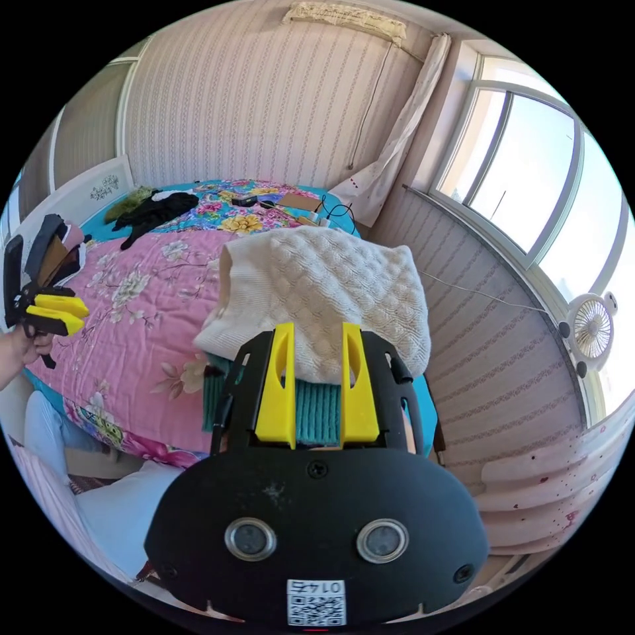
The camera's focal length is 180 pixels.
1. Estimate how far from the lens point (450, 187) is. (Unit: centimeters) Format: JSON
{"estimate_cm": 102.7}
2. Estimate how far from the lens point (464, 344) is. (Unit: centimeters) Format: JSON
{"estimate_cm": 80.2}
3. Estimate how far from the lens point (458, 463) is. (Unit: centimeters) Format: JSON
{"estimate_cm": 68.4}
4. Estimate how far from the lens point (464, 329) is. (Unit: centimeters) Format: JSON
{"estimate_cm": 81.3}
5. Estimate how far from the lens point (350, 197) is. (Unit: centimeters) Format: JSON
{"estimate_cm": 137.9}
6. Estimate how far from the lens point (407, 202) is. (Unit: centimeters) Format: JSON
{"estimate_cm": 118.1}
